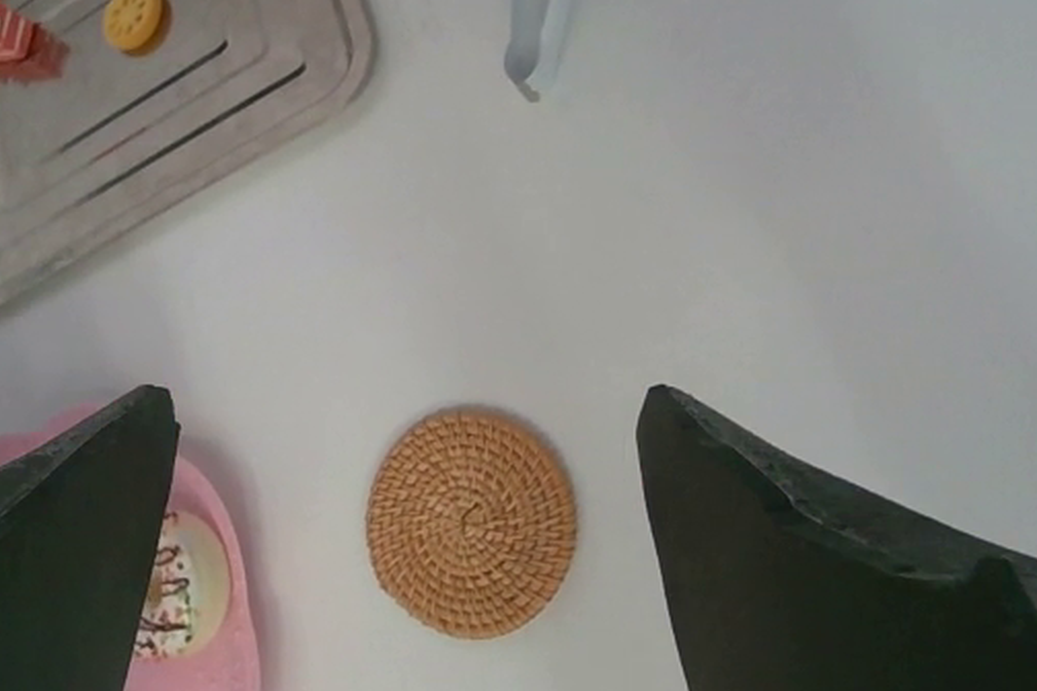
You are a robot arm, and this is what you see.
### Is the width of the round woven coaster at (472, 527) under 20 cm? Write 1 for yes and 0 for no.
1

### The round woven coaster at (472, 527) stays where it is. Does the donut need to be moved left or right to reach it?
right

